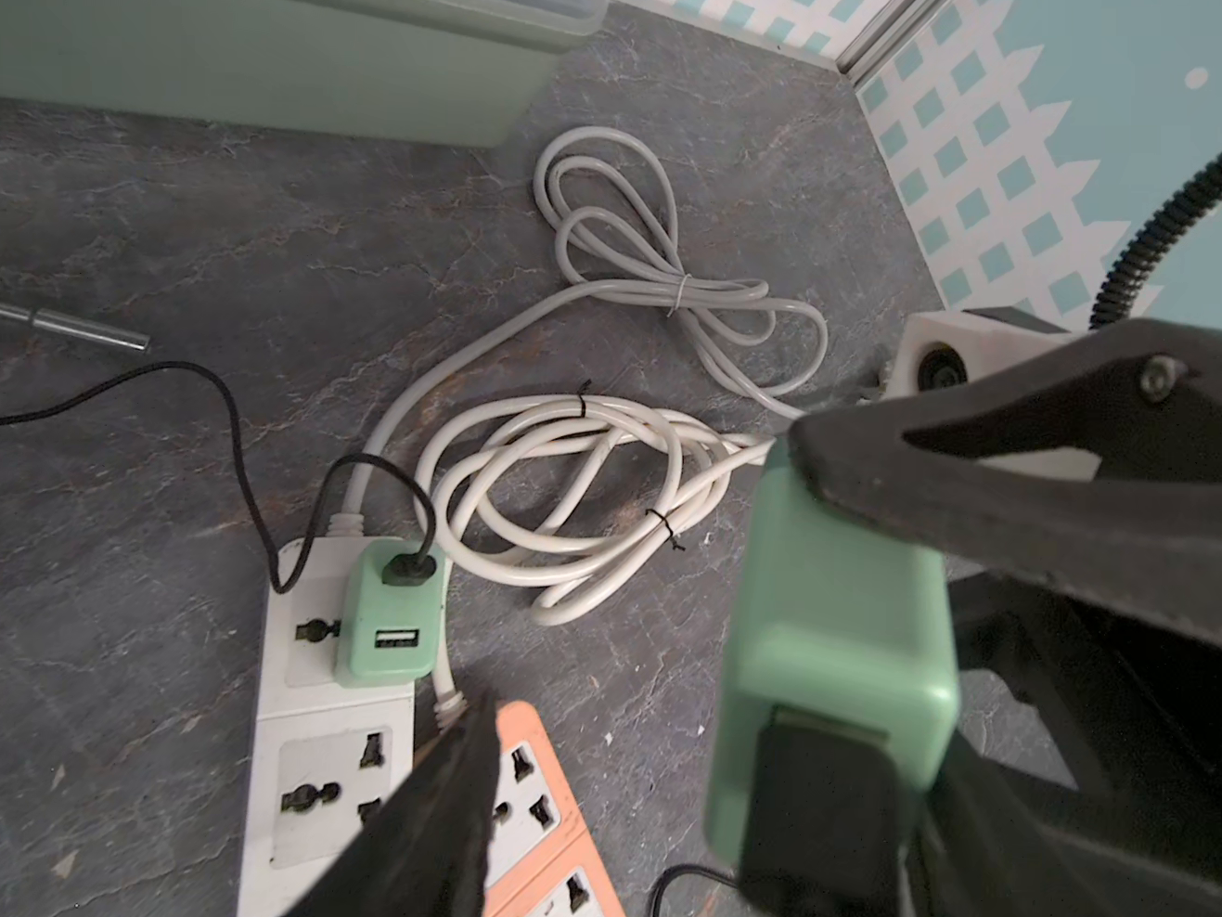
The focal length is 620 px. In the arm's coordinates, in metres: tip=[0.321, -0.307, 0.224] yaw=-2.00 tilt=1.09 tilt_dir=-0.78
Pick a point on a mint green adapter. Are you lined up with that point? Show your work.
Mint green adapter: at (837, 652)
Going straight down, the gripper lands at: (408, 765)
Gap right in the picture ≈ -0.002 m
Gap up in the picture ≈ 0.009 m
Picture right, in the arm's axes = (cos(yaw), sin(yaw)) = (cos(-2.00), sin(-2.00)) = (-0.416, -0.909)
Picture up, in the arm's axes = (-sin(yaw), cos(yaw)) = (0.909, -0.416)
Move = gap right · picture right + gap up · picture up = -0.002 · (-0.416, -0.909) + 0.009 · (0.909, -0.416) = (0.009, -0.002) m
Target = tip + move = (0.321, -0.307) + (0.009, -0.002) = (0.330, -0.309) m
Distance to move = √(0.009² + (-0.002)²) = 0.009 m
Lined up (within 0.02 m)? 0.009 < 0.02, so yes
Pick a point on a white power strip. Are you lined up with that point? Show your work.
White power strip: at (329, 733)
Going straight down, the gripper lands at: (408, 765)
Gap right in the picture ≈ -0.034 m
Gap up in the picture ≈ 0.009 m
Picture right, in the arm's axes = (cos(yaw), sin(yaw)) = (cos(-2.00), sin(-2.00)) = (-0.416, -0.909)
Picture up, in the arm's axes = (-sin(yaw), cos(yaw)) = (0.909, -0.416)
Move = gap right · picture right + gap up · picture up = -0.034 · (-0.416, -0.909) + 0.009 · (0.909, -0.416) = (0.022, 0.027) m
Target = tip + move = (0.321, -0.307) + (0.022, 0.027) = (0.343, -0.280) m
Distance to move = √(0.022² + 0.027²) = 0.035 m
Lined up (within 0.02 m)? 0.035 ≥ 0.02, so no
